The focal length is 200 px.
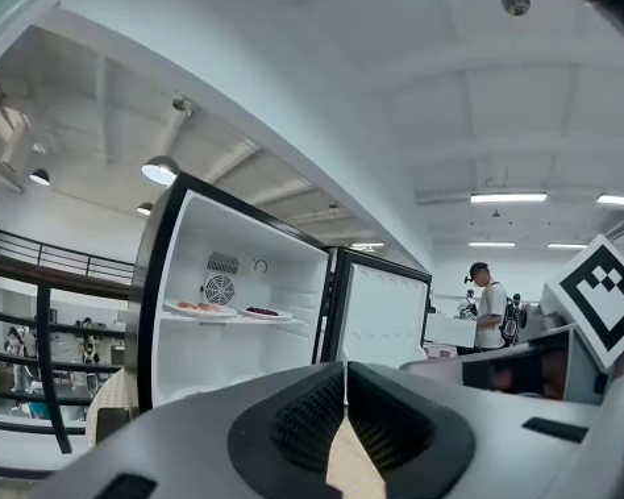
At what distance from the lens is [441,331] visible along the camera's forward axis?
1457 millimetres

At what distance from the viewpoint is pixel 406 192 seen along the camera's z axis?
11.251 ft

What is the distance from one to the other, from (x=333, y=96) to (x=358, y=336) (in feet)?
7.695

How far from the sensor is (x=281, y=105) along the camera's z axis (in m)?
1.399

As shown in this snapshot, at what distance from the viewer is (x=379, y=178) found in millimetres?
2640

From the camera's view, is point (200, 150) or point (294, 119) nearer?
point (294, 119)

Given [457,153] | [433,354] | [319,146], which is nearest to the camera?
[433,354]

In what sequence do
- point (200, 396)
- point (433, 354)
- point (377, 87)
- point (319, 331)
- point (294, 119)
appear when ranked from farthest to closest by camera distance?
point (377, 87) → point (294, 119) → point (433, 354) → point (319, 331) → point (200, 396)

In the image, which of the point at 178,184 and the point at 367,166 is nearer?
the point at 178,184

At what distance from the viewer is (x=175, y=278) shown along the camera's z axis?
438mm

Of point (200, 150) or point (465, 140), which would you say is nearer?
point (465, 140)

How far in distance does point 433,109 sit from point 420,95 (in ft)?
0.969

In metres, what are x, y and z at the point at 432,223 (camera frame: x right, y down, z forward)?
(3.065, -0.718, 4.515)

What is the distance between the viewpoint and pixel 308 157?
1630mm

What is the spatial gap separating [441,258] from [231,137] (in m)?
6.013

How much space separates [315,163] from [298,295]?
1.434m

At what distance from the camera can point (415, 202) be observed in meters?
3.822

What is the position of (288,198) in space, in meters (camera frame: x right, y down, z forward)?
(-0.547, -1.198, 4.618)

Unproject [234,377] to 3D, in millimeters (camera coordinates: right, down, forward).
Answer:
(-240, 374, 518)

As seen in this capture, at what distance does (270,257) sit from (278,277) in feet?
0.225

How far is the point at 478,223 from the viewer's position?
152.92 inches

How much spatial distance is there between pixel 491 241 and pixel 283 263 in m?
5.899

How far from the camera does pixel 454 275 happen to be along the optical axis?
15.501ft
